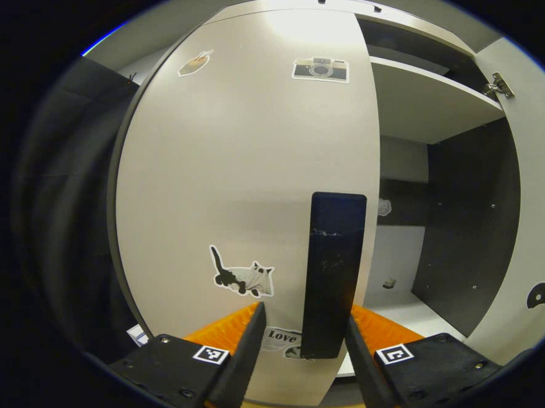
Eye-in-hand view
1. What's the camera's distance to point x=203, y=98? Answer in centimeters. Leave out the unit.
16.8
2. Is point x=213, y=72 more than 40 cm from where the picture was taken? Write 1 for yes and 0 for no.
0
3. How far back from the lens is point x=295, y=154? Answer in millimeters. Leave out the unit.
151
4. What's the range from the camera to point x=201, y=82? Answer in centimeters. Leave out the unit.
17.0
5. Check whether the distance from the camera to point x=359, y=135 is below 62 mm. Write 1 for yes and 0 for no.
0
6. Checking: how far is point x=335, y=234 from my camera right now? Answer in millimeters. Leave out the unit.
113
